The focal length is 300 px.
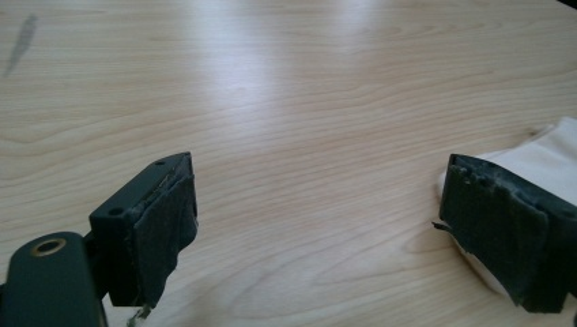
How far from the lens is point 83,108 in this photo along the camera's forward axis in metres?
0.178

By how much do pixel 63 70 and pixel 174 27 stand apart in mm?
98

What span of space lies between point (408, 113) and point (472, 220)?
0.154 meters

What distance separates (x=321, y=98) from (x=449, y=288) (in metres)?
0.143

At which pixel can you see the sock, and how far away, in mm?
(545,154), 193 mm

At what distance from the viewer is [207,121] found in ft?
0.609

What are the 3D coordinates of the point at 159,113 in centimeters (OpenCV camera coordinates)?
(-8.0, -3.1, 18.4)

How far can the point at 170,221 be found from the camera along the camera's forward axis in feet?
0.250

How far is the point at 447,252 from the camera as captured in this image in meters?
0.147

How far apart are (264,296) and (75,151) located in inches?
4.92

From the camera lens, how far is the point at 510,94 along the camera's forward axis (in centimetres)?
26.3

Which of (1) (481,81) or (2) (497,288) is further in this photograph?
(1) (481,81)

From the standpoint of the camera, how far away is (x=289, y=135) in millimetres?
187

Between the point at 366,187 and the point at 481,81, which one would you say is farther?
the point at 481,81

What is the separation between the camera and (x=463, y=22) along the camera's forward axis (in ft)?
1.206

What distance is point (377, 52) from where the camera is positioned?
27.9 centimetres

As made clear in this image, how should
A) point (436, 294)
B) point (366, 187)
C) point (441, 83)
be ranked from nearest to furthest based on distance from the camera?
point (436, 294) < point (366, 187) < point (441, 83)

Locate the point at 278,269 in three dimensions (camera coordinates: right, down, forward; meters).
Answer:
(-0.004, 0.047, 0.129)
